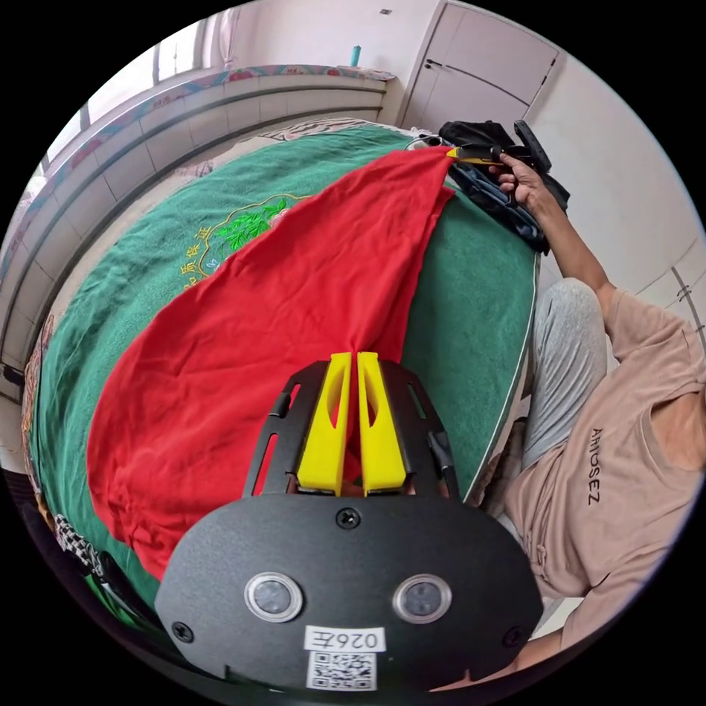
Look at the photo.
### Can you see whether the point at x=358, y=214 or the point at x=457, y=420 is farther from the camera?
The point at x=358, y=214

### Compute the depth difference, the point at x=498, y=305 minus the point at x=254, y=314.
0.079 metres

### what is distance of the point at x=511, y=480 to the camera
0.386 metres

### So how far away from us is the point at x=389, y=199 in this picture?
0.406 metres

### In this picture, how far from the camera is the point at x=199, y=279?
0.318 metres

